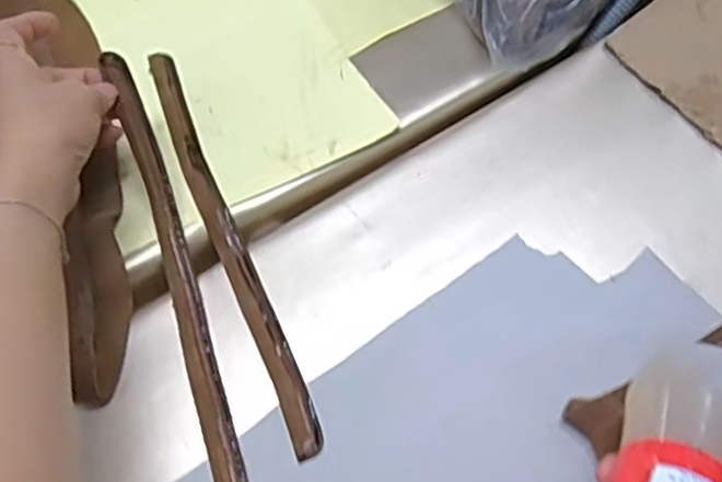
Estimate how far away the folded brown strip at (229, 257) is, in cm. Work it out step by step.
Edge pixels: (153, 53), (314, 456)
Real size: about 28.5 cm
Apparent size = sqrt((314 - 153)^2 + (456 - 53)^2) = 434 px
Focal length: about 730 px
Distance = focal length * real size / apparent size = 730 * 28.5 / 434 = 47.9 cm
